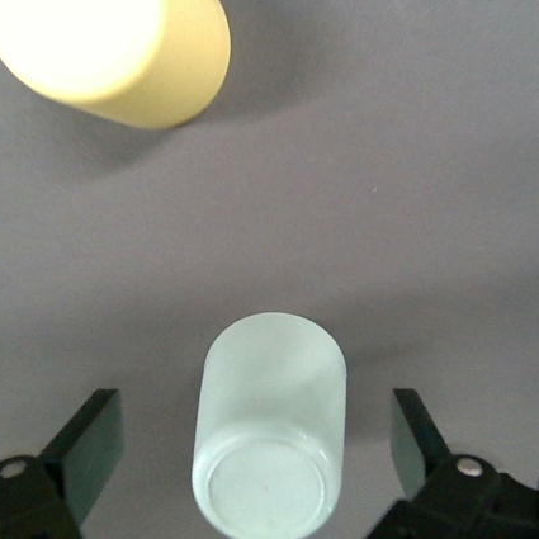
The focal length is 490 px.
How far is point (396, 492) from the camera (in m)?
0.282
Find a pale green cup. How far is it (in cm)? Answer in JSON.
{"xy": [269, 439], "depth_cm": 17.2}
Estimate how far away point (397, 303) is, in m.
0.254
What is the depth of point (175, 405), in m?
0.269
